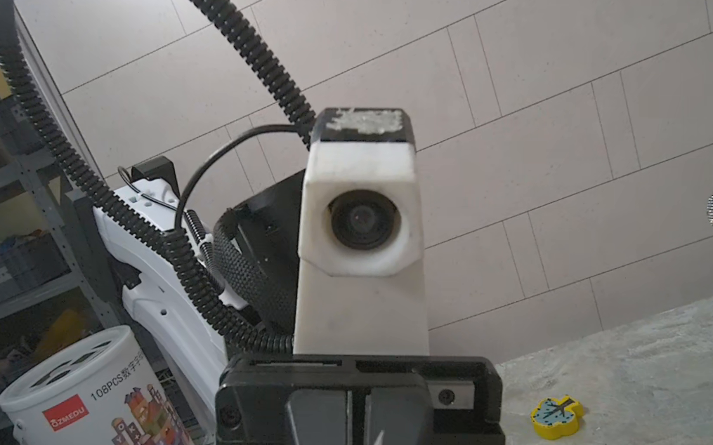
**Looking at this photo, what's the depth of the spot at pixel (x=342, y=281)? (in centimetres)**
16.0

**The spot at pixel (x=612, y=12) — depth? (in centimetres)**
60.3

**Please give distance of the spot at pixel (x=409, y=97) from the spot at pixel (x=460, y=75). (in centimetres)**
7.3

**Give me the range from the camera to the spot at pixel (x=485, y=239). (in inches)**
27.4

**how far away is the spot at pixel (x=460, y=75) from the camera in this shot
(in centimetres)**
64.8

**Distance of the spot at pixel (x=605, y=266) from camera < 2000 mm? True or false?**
true

